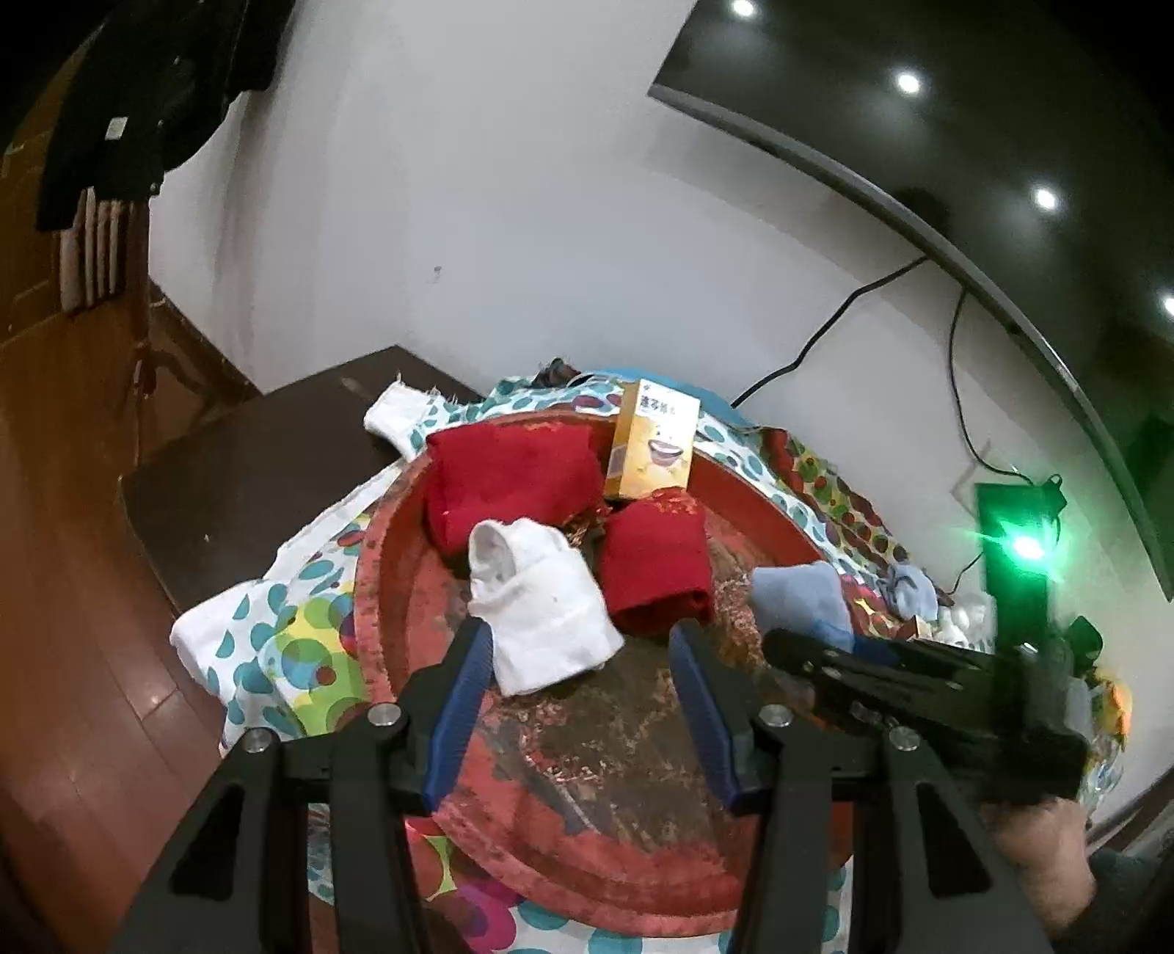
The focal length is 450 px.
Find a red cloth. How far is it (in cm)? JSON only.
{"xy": [654, 555], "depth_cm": 23.5}
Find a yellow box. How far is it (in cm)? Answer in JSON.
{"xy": [650, 459], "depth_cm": 29.9}
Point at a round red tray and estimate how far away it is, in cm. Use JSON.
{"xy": [580, 800], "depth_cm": 16.2}
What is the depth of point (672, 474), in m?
0.303
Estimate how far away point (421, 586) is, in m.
0.211
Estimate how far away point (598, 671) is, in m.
0.216
